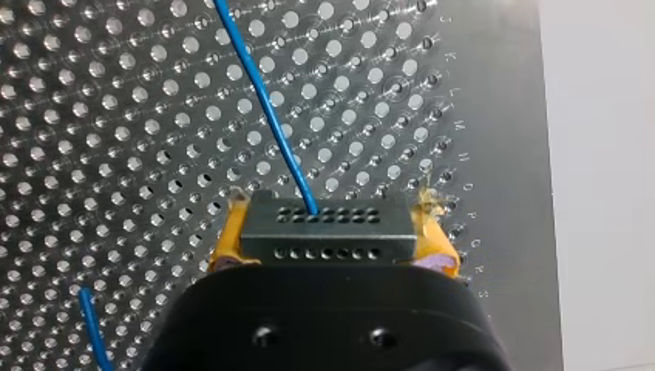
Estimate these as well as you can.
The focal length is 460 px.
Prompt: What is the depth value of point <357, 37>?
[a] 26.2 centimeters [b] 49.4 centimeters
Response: a

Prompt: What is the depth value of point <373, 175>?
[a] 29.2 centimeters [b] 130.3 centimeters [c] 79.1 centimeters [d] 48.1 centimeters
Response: a

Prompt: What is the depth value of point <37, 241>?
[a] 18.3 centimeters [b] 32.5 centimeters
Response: b

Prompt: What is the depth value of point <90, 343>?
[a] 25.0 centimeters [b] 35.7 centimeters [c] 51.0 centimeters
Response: b

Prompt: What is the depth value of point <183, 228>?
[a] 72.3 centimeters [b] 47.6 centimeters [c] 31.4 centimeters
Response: c

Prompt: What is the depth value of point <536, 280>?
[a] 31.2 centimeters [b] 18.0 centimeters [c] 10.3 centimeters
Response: a

